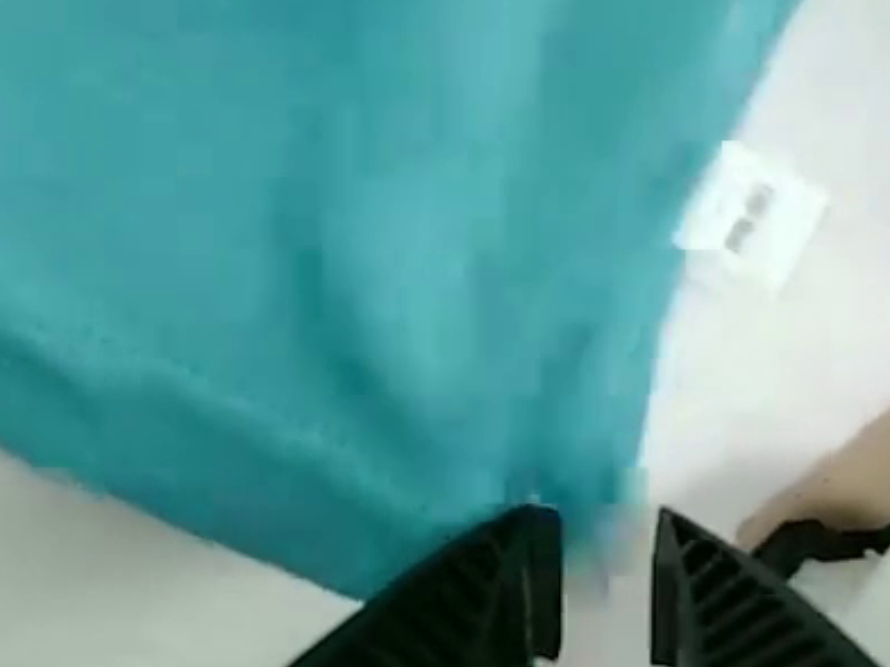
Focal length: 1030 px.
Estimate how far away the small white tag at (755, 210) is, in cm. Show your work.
Actual size ≈ 1.7 cm
Edges: (727, 268), (778, 166)
Apparent size = √((778 − 727)² + (268 − 166)²) = 114 px
Distance from the camera = focal length × actual size ÷ apparent size = 1030 × 1.7 ÷ 114 = 15.4 cm
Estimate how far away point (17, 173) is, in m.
0.114
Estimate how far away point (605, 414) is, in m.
0.162
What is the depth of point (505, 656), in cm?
11.9
